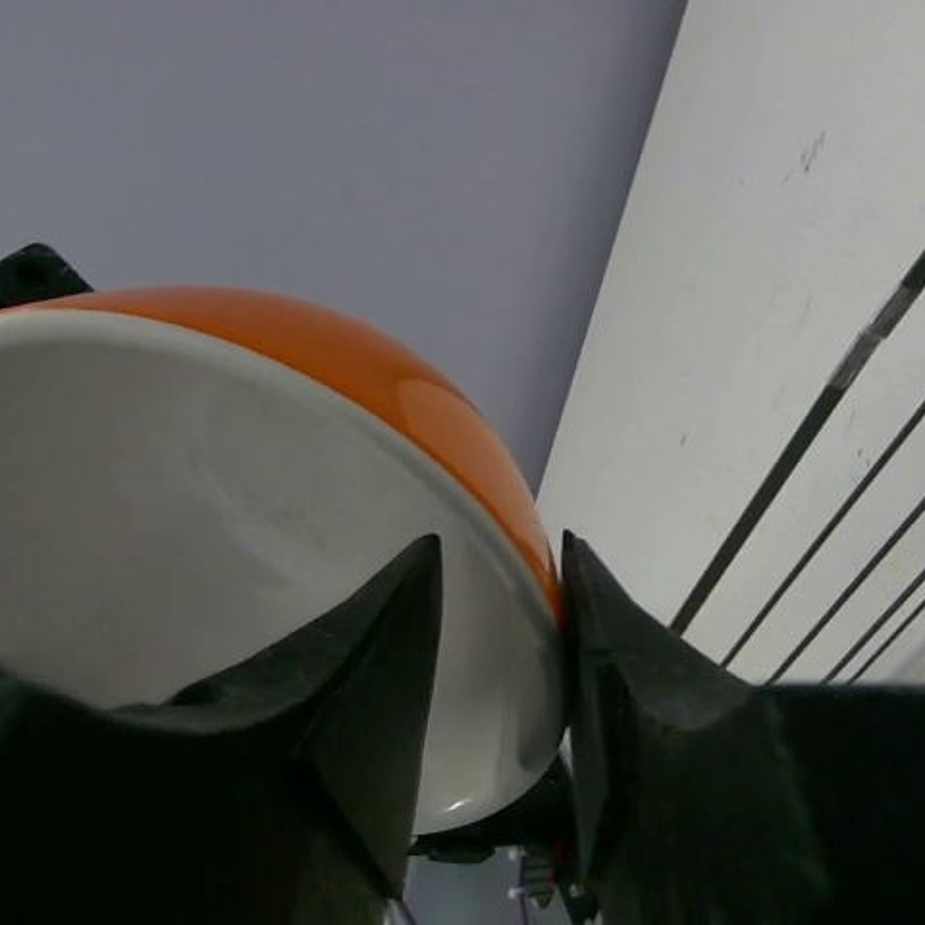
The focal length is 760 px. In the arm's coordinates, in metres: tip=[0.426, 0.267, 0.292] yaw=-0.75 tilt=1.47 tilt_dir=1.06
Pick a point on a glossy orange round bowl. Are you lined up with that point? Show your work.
Glossy orange round bowl: pixel (149, 480)
Going straight down, the gripper lands at: (498, 552)
Error right in the image ≈ -0.030 m
Error up in the image ≈ 0.016 m
Image right, in the arm's axes = (cos(yaw), sin(yaw)) = (cos(-0.75), sin(-0.75)) = (0.732, -0.682)
Image up, in the arm's axes = (-sin(yaw), cos(yaw)) = (0.682, 0.732)
Move = error right · image right + error up · image up = -0.030 · (0.732, -0.682) + 0.016 · (0.682, 0.732) = (-0.011, 0.032) m
Goal = tip + move = (0.426, 0.267) + (-0.011, 0.032) = (0.415, 0.299) m
Distance to move = √((-0.011)² + 0.032²) = 0.034 m
Lined up (within 0.02 m)? 0.034 ≥ 0.02, so no
